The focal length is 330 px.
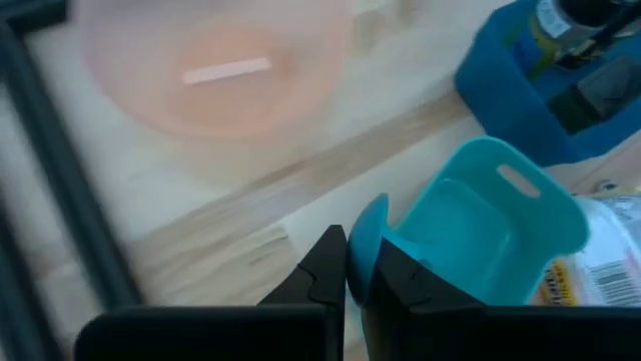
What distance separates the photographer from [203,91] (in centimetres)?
26.1

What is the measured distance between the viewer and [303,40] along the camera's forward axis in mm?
286

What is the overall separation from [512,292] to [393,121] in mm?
157

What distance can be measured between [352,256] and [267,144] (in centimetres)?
18.4

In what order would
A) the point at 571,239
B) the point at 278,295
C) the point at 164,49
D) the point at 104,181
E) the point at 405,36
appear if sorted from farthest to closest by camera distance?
the point at 405,36 → the point at 164,49 → the point at 104,181 → the point at 571,239 → the point at 278,295

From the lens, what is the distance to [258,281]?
0.231 m

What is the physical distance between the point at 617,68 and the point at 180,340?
0.962 ft

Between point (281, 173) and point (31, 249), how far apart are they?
17.5 cm

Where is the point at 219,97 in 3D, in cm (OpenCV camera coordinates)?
(-8.3, -6.9, 26.1)

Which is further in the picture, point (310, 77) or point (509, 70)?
point (310, 77)

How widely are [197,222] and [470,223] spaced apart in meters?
0.207

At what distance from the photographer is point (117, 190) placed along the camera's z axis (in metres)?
0.234

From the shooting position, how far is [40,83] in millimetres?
238

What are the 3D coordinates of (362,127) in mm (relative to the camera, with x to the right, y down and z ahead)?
(33, -47, 272)

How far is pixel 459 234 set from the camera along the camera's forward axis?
9.86 inches

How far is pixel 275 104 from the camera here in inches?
10.50

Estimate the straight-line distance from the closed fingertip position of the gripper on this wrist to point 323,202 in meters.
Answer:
0.143

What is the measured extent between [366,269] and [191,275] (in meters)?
0.183

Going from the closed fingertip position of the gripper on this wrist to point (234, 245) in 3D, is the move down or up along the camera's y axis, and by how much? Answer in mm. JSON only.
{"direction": "down", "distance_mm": 26}

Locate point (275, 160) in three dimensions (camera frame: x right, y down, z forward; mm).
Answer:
(-37, -18, 255)

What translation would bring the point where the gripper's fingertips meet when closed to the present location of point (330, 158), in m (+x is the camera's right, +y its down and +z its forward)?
(-0.004, -0.039, 0.152)

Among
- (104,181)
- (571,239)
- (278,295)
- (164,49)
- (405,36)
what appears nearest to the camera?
(278,295)

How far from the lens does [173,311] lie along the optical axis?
35 millimetres

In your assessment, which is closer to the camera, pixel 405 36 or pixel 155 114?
pixel 155 114

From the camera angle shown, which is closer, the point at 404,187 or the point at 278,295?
the point at 278,295

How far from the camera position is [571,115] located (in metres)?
0.216

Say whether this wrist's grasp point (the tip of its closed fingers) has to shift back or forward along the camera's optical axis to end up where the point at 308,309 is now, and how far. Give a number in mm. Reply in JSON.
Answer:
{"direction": "back", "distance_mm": 74}
